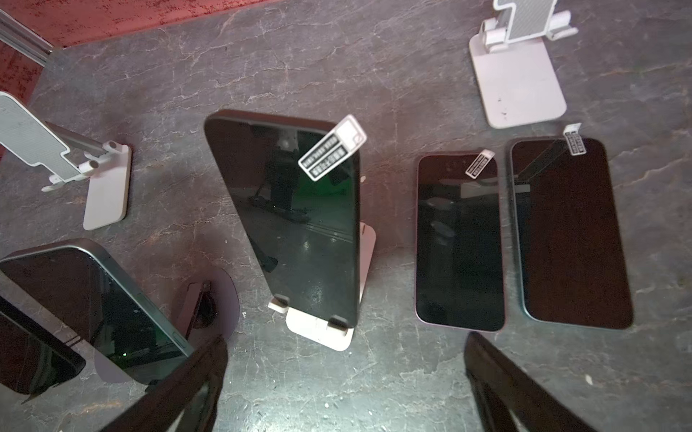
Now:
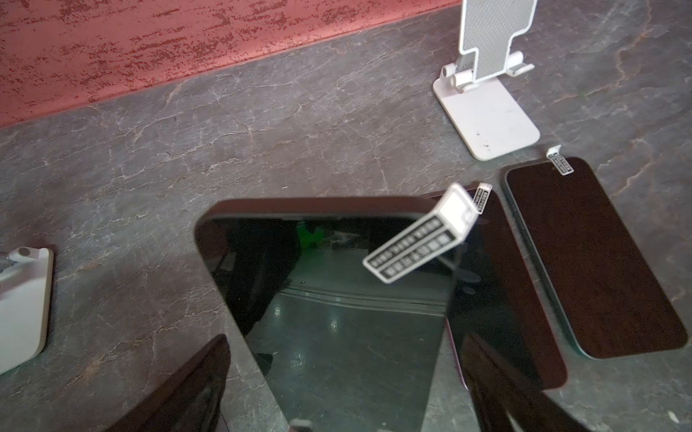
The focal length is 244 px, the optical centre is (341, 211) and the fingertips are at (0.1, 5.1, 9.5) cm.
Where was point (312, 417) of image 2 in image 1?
[290, 296]
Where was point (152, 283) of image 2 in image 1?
[197, 186]
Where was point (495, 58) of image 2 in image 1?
[534, 17]
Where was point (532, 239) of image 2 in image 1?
[516, 211]
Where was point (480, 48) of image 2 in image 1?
[519, 3]
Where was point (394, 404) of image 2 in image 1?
[345, 303]
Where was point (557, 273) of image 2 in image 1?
[529, 244]
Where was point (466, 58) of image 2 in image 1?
[506, 13]
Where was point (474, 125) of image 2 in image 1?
[498, 90]
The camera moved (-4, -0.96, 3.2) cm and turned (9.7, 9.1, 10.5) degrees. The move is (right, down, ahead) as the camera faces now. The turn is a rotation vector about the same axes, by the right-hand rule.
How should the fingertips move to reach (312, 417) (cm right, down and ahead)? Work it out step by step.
Match in image 1: (290, 296)
Lens distortion: small, but non-square pixels can throw off triangulation
Estimated depth ≈ 13.0 cm
Right of the camera ≈ -1.6 cm
Down from the camera ≈ 10.3 cm
From the fingertips = (right, down, depth) - fingertips = (-1.6, 10.3, 13.0) - (0.1, 5.1, 9.5) = (-1.7, 5.2, 3.5) cm
Would closing now pinch that exact spot? no
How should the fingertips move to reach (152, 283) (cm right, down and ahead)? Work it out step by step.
Match in image 1: (197, 186)
Lens distortion: small, but non-square pixels can throw off triangulation
Estimated depth ≈ 24.6 cm
Right of the camera ≈ -19.1 cm
Down from the camera ≈ 6.8 cm
From the fingertips = (right, down, depth) - fingertips = (-19.1, 6.8, 24.6) - (0.1, 5.1, 9.5) = (-19.2, 1.7, 15.1) cm
Would closing now pinch that exact spot? no
